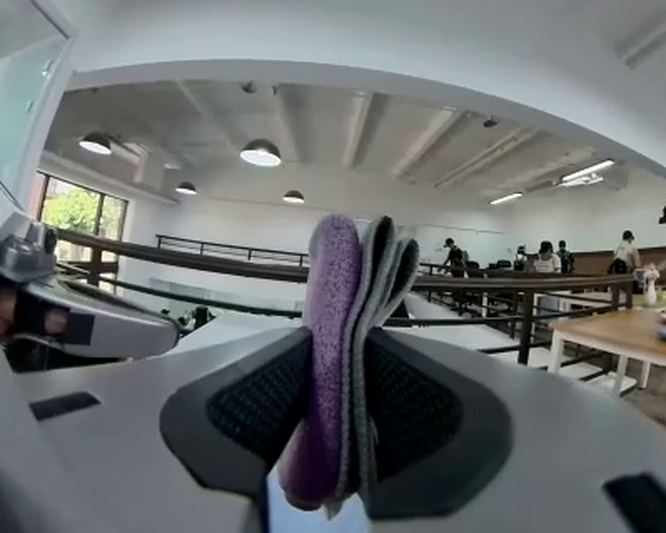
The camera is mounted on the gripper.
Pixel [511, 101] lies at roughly 4.0ft from the camera.
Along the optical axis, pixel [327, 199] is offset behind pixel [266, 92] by 9.2ft.
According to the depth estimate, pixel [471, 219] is 19.9ft from the camera.
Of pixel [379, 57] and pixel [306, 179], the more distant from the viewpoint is pixel [306, 179].
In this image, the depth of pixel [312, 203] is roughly 20.8ft.
